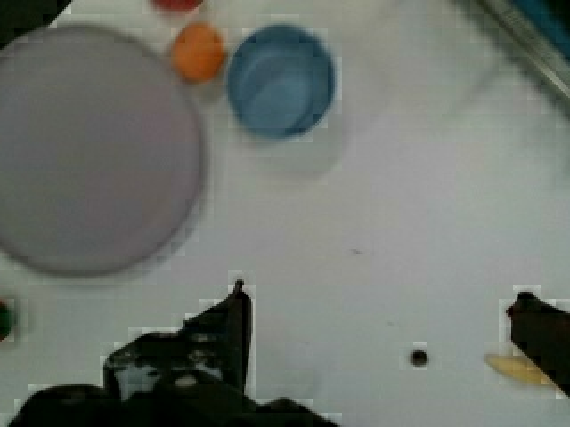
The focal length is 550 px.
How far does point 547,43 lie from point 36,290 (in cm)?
56.8

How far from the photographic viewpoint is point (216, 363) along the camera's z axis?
111 millimetres

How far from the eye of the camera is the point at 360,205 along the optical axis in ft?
1.854

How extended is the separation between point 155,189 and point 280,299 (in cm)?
16.9

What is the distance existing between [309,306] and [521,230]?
0.231 m

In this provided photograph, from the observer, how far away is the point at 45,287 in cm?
55.9

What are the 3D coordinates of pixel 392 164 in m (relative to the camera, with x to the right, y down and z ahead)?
(0.110, -0.050, 0.565)

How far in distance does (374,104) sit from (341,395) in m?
0.302

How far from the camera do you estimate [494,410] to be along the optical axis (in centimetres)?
57.8

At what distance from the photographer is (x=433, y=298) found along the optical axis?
0.570 m

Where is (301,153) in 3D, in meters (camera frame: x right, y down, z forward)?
(0.017, -0.061, 0.562)

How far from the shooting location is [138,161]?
533mm

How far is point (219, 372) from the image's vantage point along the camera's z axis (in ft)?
0.362

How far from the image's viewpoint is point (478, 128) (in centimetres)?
56.5

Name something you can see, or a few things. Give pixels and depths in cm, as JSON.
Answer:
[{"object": "lilac plate", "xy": [77, 146], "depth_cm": 52.8}]
